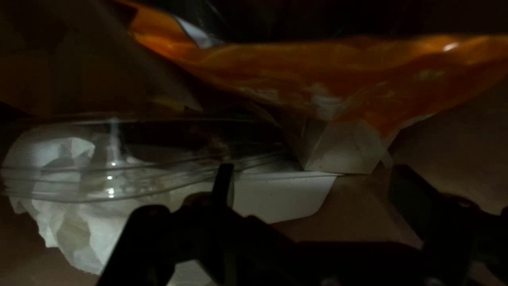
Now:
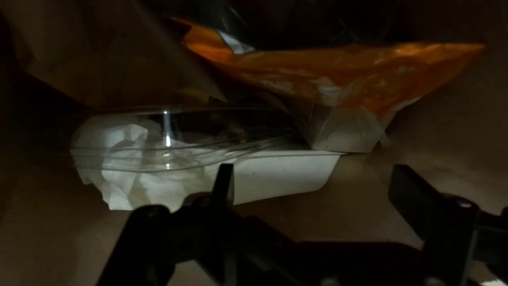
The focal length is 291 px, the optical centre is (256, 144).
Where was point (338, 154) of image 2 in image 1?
[334, 175]
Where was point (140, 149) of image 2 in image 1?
[81, 170]
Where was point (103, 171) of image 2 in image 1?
[33, 201]
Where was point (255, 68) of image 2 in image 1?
[227, 69]
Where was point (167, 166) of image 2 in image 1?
[111, 193]
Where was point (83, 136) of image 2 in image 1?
[12, 154]
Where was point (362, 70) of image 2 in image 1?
[372, 73]
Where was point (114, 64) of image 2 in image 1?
[67, 65]
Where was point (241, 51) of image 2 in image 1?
[208, 45]
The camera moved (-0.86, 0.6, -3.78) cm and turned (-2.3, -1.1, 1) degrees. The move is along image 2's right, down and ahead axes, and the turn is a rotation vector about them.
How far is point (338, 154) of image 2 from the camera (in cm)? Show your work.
Match in image 1: (334, 175)
Lens distortion: small
Corrected for the turn = (334, 175) rotated by (2.3, 1.1, -1) degrees = (340, 162)
Shift in y = 162 - 154 = 8 px, too small to triangulate
Estimated depth ≈ 30.5 cm
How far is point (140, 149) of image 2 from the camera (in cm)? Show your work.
Match in image 1: (81, 170)
Lens distortion: small
Corrected for the turn = (81, 170) rotated by (2.3, 1.1, -1) degrees = (89, 161)
Shift in x = 89 - 140 = -51 px
Pixels from centre = 89 - 256 = -167 px
Depth = (focal length * move right - pixels from centre * move ahead) / shift = (291 * (-0.86) - (-167) * (-3.78)) / (-51) = (-250.26 - 631.26) / (-51) = -881.52 / (-51) = 17.3 cm
